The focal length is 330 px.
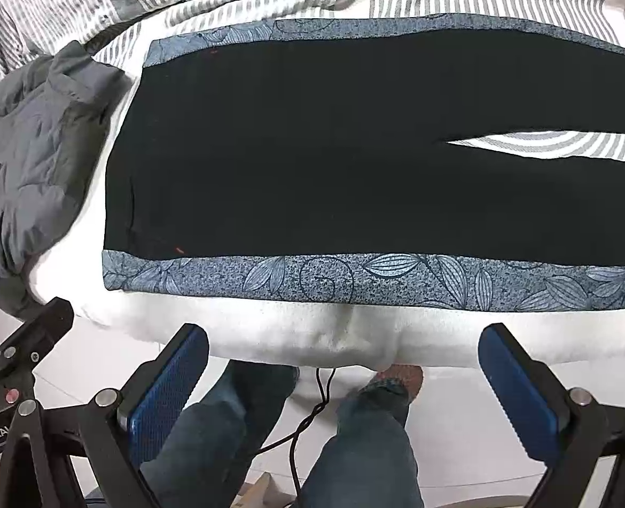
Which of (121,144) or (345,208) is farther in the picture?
(121,144)

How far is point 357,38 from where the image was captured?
335 millimetres

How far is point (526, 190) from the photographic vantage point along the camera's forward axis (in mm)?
254

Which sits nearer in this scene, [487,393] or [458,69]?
[458,69]

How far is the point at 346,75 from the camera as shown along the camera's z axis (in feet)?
1.065

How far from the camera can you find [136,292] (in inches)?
14.82

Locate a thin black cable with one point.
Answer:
(308, 420)

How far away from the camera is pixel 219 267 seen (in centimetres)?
32.1

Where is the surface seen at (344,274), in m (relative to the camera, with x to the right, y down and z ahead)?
(0.029, 0.019, 0.301)

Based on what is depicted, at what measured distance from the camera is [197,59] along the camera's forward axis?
36.3 centimetres

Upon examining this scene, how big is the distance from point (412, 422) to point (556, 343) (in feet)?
2.020

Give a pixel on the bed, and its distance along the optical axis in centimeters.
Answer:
[351,335], 33.7 centimeters

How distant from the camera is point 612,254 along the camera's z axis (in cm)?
22.8

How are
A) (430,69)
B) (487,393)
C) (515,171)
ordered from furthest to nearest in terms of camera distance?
(487,393)
(430,69)
(515,171)

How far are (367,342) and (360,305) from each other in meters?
0.046

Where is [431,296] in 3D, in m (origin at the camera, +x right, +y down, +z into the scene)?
(0.108, 0.040, 0.285)

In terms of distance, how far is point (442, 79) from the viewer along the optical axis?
29.6 cm

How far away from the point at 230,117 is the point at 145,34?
1.010ft

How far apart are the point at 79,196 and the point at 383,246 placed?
418 mm
